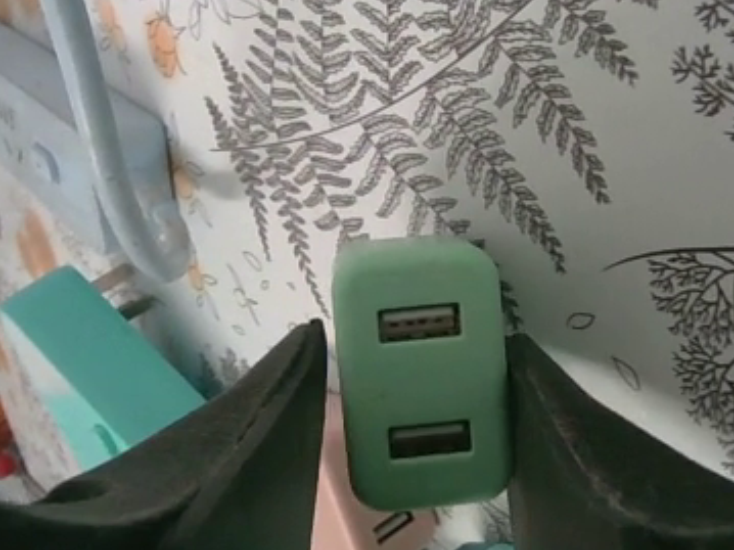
1. The gripper is over the green plug at column 420, row 317 and must go to the socket at column 1, row 82. Which way across the image should it move, right or left?
Left.
2. Sweeping a ruler's edge bottom-to-top across the picture, which object does it meet first, the socket at column 1, row 82 or the green plug at column 420, row 317?
The green plug.
3. For the socket at column 1, row 82 to have a smaller x coordinate than the green plug at column 420, row 317, which way must the x-axis increase across the image: right or left?
Right.
4. For a time-of-flight sensor at the lens, would the green plug at column 420, row 317 or the socket at column 1, row 82 return its echo earlier? Answer the green plug at column 420, row 317 or the socket at column 1, row 82.
The green plug.
